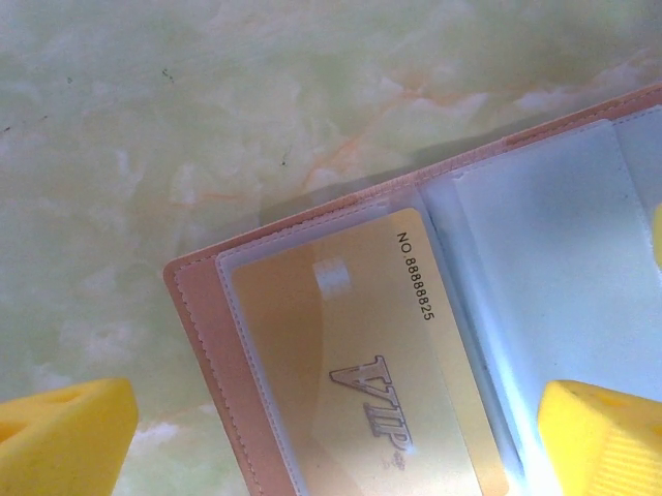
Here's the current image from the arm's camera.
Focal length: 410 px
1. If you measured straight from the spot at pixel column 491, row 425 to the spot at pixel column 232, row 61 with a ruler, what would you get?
Approximately 12.9 cm.
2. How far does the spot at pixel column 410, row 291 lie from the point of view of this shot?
Approximately 11.2 cm.
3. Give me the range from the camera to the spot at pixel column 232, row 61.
Approximately 11.8 cm.
